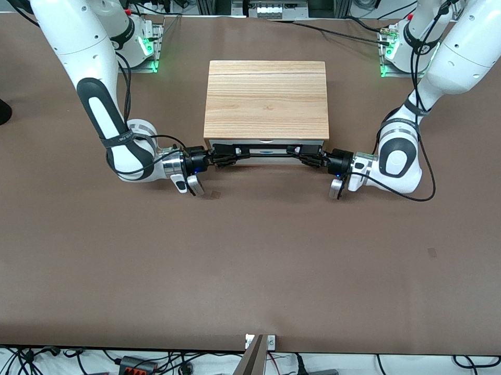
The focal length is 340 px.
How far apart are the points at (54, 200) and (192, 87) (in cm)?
60.0
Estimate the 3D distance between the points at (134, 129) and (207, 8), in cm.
163.1
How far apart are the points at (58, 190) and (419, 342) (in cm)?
120.4
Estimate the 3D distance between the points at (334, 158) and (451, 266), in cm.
50.7
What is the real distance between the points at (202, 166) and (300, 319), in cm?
52.3
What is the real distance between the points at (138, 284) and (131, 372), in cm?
23.3
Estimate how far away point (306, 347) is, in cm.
95.8
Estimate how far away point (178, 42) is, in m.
1.311
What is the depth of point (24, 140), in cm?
117.8
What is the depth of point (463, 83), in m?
0.690
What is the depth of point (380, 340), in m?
0.967
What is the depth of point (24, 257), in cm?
104.6
